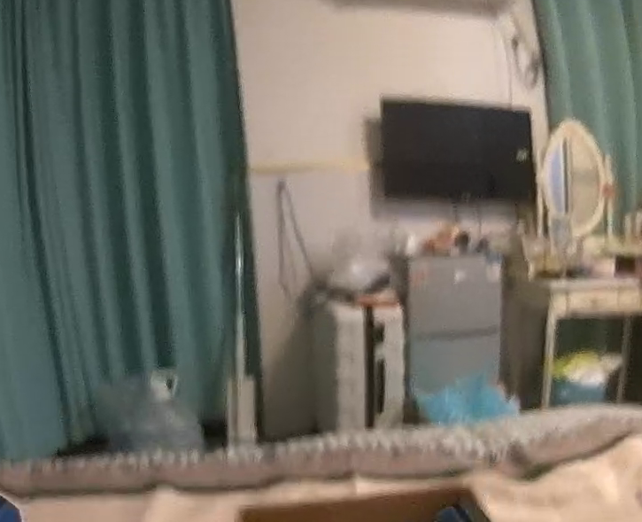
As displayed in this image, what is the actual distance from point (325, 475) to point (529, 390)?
182.9 centimetres

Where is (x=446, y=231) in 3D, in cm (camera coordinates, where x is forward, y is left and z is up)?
(230.8, -54.0, 13.5)

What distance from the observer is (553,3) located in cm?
231.9

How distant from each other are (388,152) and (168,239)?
0.986 metres

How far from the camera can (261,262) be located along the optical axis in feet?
7.514

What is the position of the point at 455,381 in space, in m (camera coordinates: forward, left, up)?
(2.020, -0.525, -0.442)

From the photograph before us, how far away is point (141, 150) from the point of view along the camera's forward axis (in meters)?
2.204

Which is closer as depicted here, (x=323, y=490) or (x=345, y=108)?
(x=323, y=490)

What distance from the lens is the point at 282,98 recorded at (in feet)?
7.401

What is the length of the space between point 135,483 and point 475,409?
1.319 m

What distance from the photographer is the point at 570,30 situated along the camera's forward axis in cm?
234.6

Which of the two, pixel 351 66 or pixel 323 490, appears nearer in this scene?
pixel 323 490

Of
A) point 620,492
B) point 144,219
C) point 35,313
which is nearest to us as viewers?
point 620,492

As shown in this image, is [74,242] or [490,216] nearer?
[74,242]

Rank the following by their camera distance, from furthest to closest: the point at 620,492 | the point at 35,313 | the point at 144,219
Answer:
the point at 144,219 > the point at 35,313 > the point at 620,492

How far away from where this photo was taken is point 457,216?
7.797 ft

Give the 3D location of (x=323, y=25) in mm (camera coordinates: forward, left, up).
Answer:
(2253, -47, 1038)

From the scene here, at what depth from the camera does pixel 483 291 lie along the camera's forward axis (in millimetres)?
2036

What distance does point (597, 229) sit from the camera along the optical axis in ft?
7.950

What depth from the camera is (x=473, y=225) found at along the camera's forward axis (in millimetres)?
2390

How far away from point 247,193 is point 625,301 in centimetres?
167.2

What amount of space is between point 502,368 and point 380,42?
1493 millimetres

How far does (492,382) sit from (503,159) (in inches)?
38.46
